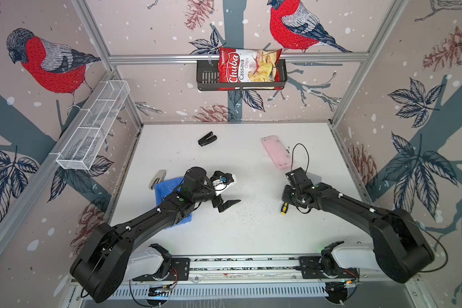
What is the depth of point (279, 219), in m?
0.870
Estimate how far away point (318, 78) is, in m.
1.064
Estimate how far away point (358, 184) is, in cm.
102.0
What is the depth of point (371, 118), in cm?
94.6
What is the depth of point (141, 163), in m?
1.070
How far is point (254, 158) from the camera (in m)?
1.058
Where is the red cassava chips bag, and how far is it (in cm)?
(235, 65), 89.2 cm
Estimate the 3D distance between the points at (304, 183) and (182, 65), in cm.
76.3
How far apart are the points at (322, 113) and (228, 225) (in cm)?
84.8
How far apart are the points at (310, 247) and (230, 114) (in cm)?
78.4
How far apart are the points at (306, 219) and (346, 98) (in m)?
0.694
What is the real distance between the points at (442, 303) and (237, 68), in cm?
109.2
